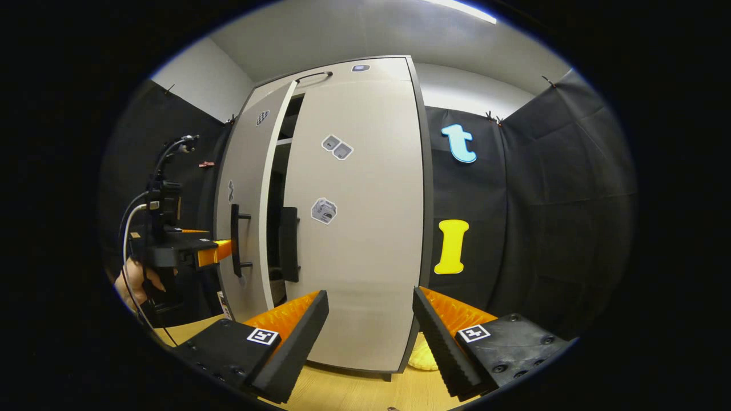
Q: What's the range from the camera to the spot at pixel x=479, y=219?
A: around 34.0 inches
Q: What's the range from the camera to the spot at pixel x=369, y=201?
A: around 11.2 inches
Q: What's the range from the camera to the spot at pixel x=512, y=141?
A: around 28.6 inches
